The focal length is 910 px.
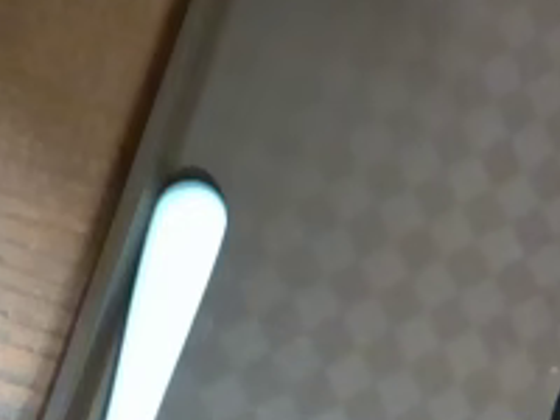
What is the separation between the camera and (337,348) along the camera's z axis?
0.962ft

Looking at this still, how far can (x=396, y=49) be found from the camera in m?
0.294

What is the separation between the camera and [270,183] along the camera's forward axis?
28.4cm

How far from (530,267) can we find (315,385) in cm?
8.0

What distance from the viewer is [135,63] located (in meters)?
0.270

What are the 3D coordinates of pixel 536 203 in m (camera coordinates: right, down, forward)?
(0.080, -0.003, 0.311)

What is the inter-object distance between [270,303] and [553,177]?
0.102 m

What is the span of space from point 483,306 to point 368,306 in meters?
0.038

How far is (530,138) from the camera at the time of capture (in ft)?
1.015

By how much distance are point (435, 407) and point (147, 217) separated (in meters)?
0.109

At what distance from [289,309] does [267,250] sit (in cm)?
1.9

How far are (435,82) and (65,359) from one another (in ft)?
0.472

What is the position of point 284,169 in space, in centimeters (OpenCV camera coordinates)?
(0.0, -1.3, 28.5)

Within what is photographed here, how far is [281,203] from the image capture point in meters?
0.285

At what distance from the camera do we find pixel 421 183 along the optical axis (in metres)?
0.299

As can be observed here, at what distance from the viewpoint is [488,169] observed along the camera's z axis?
0.305 metres

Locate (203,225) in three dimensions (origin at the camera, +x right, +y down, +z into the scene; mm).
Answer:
(-24, 4, 272)

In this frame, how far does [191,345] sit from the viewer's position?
0.279 m
